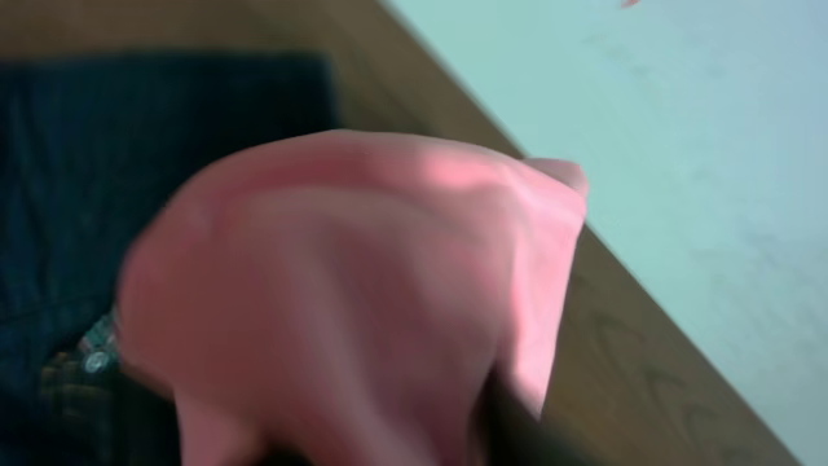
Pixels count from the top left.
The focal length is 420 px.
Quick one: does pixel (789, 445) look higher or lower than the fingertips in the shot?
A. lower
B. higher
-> A.
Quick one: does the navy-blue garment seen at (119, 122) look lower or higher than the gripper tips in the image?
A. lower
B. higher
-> B.
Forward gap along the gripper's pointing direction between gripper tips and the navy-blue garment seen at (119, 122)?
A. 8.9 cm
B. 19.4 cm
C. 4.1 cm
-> B.
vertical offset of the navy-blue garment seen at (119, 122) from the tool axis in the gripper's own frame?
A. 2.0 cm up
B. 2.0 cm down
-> A.
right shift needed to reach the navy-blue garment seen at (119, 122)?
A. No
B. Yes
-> A.
